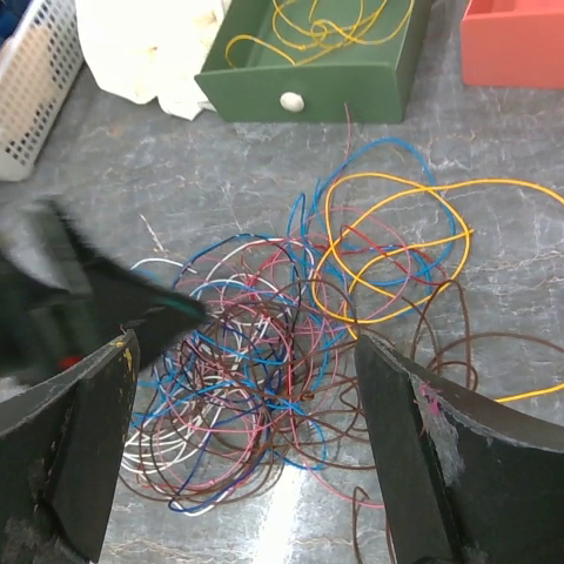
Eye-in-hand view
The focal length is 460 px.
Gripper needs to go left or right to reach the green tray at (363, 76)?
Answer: right
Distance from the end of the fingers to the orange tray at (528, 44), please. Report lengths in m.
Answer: 0.325 meters
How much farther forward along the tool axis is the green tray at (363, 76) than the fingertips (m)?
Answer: 0.270 meters
